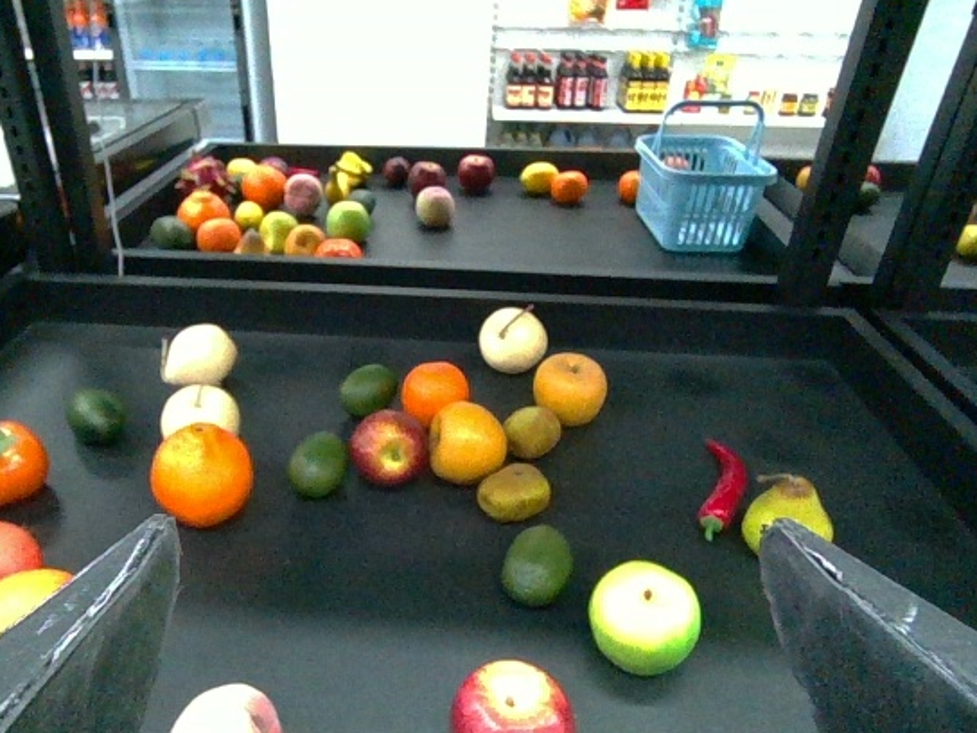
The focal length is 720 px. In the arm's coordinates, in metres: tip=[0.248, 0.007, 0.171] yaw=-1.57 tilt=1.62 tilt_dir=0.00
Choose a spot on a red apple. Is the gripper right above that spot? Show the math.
Red apple: pixel (512, 726)
Spot straight below the gripper: below the image
Offset right in the image: about 0.053 m
Offset up in the image: about 0.221 m
Image right, in the arm's axes = (cos(yaw), sin(yaw)) = (cos(-1.57), sin(-1.57)) = (0.001, -1.000)
Image up, in the arm's axes = (-sin(yaw), cos(yaw)) = (1.000, 0.001)
Move = offset right * image right + offset up * image up = 0.053 * (0.001, -1.000) + 0.221 * (1.000, 0.001) = (0.221, -0.053) m
Goal = tip + move = (0.248, 0.007) + (0.221, -0.053) = (0.469, -0.046) m
Length of the move = sqrt(0.221^2 + (-0.053)^2) = 0.227 m
Lined up (within 0.02 m)? 0.227 >= 0.02, so no
